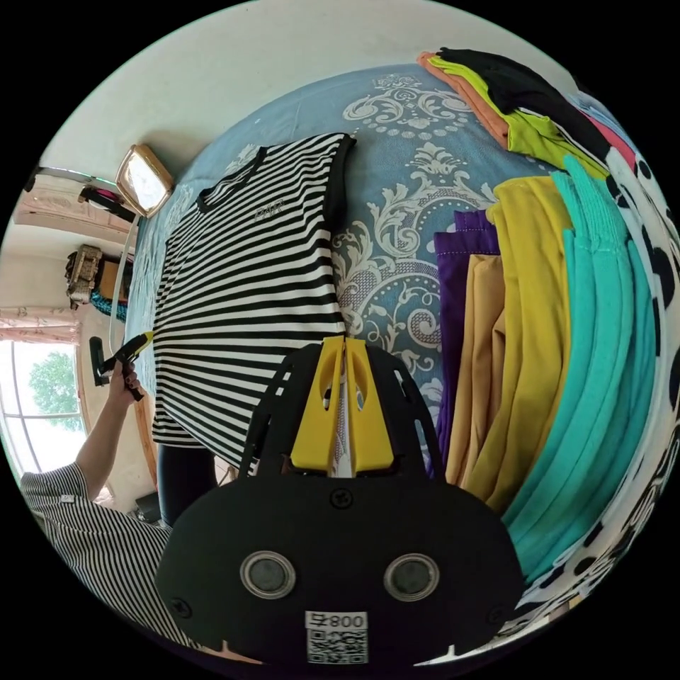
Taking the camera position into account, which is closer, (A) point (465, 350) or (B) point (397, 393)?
(B) point (397, 393)

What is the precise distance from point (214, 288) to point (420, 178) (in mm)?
332

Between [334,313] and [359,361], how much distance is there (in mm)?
102

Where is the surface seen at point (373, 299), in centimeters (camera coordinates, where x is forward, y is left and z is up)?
(18.1, -2.9, 4.2)

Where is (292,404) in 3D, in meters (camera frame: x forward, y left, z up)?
(0.077, 0.020, -0.024)

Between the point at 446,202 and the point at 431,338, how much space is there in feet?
0.456

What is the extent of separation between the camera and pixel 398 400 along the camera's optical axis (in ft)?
0.259

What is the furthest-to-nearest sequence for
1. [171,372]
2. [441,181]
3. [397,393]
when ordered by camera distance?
[171,372]
[441,181]
[397,393]

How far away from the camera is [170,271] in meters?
0.383

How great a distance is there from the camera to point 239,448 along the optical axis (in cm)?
24.3

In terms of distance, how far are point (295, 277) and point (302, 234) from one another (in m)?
0.056

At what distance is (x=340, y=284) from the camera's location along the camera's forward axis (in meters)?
0.196

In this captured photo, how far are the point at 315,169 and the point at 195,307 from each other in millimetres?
309

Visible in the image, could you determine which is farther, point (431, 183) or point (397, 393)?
point (431, 183)

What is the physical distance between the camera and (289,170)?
234 millimetres

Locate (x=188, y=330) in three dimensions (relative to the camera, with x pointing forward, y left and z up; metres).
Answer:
(0.316, 0.300, 0.027)

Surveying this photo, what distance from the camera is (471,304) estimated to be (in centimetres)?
12.9

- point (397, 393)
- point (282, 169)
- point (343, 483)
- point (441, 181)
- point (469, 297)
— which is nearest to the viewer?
point (343, 483)

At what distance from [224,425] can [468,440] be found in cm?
31.3

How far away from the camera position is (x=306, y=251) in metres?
0.209

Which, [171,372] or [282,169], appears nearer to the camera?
[282,169]

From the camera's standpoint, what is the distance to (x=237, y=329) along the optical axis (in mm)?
251

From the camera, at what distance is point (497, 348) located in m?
0.116
